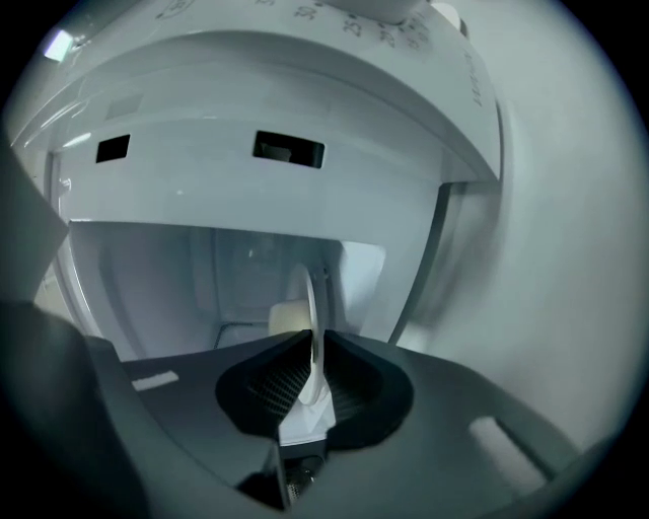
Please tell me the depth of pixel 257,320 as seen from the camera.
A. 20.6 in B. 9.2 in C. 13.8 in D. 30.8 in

C. 13.8 in

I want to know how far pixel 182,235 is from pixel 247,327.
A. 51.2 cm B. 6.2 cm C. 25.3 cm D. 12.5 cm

C. 25.3 cm

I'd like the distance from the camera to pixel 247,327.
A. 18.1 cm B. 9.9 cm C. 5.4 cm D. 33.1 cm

D. 33.1 cm

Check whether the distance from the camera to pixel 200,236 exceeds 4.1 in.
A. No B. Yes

B. Yes

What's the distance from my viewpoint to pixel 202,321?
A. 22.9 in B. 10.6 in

B. 10.6 in

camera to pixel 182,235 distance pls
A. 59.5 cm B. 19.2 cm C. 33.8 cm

B. 19.2 cm

